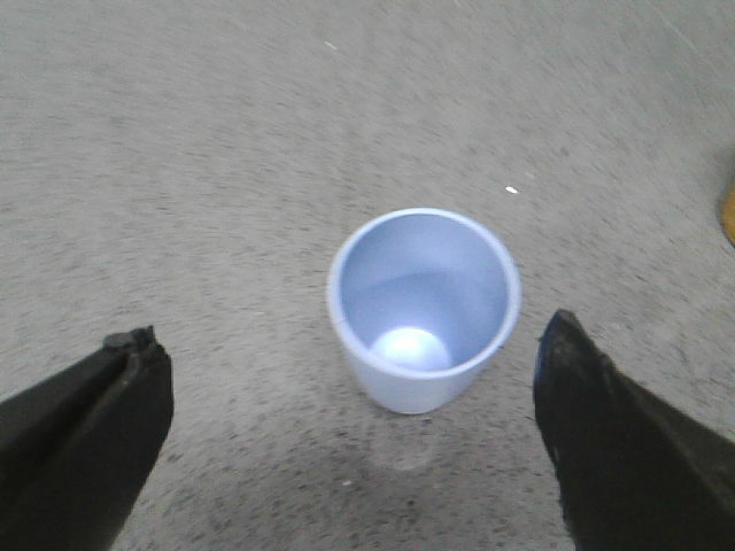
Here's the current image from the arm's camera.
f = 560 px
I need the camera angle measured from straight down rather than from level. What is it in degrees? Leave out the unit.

28

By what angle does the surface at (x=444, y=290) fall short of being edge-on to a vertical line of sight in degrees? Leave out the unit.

7

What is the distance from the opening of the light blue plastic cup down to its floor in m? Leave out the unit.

0.099

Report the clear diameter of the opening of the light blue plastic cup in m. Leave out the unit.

0.072

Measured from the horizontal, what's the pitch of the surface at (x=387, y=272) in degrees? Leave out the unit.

83

